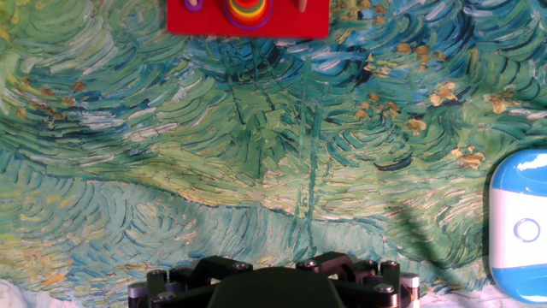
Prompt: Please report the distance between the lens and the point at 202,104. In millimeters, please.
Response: around 442 mm

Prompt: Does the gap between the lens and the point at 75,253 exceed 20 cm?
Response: yes

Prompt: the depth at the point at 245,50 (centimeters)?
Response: around 44.4 cm

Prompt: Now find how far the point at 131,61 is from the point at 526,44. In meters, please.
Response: around 0.457 m

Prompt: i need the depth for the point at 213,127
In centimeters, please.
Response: around 44.4 cm

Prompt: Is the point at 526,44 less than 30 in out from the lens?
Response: yes

